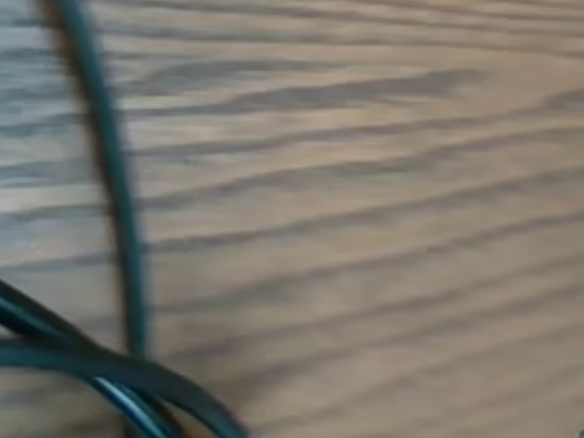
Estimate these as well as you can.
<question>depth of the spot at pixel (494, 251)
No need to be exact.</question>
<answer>8 inches</answer>
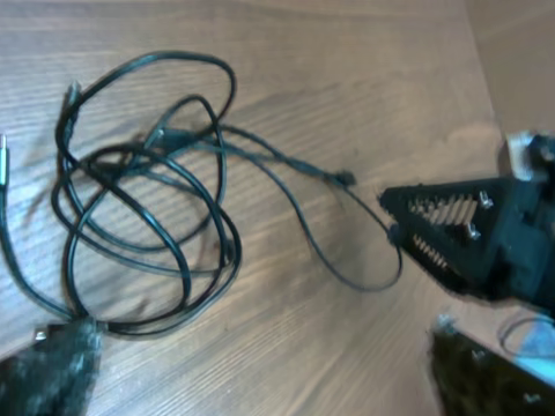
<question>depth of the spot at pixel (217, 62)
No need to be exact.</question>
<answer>14 inches</answer>
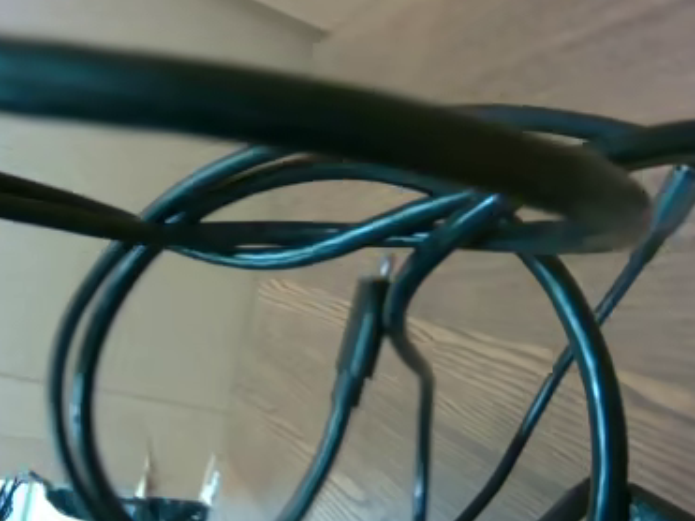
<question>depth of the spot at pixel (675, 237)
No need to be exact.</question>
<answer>13 inches</answer>
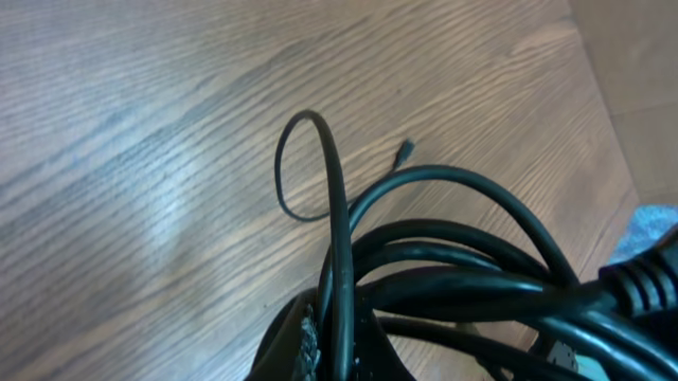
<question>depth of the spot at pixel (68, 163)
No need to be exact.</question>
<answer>9 inches</answer>
